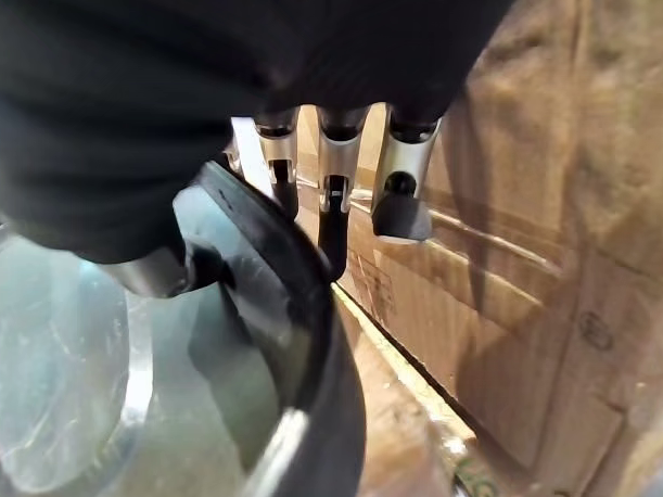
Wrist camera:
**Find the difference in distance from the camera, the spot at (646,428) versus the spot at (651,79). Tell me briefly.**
Around 0.033 metres deeper.

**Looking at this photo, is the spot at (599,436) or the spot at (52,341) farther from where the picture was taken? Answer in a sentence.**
The spot at (52,341) lies farther out.

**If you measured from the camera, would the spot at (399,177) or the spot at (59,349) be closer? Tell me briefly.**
the spot at (399,177)

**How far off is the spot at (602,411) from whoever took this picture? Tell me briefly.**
Estimated at 0.114 metres.

